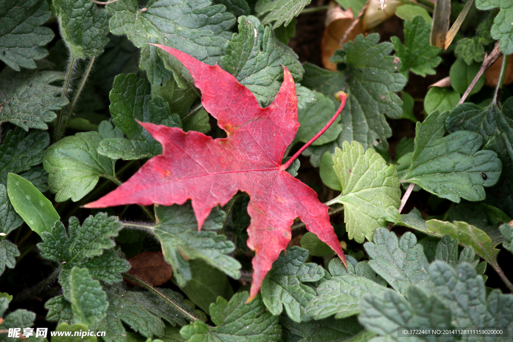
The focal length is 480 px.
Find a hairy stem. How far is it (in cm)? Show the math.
Pixel: (161, 295)
Edge pixels: (124, 273), (197, 320)
Span in the image = √((197 - 124)² + (320 - 273)²) = 87 px
True span ≈ 2.9 cm
Distance = focal length · true span / span in the image = 480 · 2.9 / 87 = 16.0 cm
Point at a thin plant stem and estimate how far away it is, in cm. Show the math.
Pixel: (63, 95)
Edge pixels: (56, 140), (71, 55)
Span in the image = √((71 - 56)² + (140 - 55)²) = 86 px
True span ≈ 3.2 cm
Distance = focal length · true span / span in the image = 480 · 3.2 / 86 = 17.9 cm
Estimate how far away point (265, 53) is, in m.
0.161
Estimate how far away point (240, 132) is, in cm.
14.5
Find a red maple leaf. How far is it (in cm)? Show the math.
Pixel: (232, 166)
Edge pixels: (156, 45), (345, 262)
Span in the image = √((345 - 156)² + (262 - 45)²) = 288 px
True span ≈ 8.6 cm
Distance = focal length · true span / span in the image = 480 · 8.6 / 288 = 14.3 cm
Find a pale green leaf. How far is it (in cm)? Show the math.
Pixel: (365, 190)
Edge pixels: (355, 141), (371, 239)
Span in the image = √((371 - 355)² + (239 - 141)²) = 99 px
True span ≈ 3.4 cm
Distance = focal length · true span / span in the image = 480 · 3.4 / 99 = 16.5 cm
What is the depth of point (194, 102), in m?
0.170
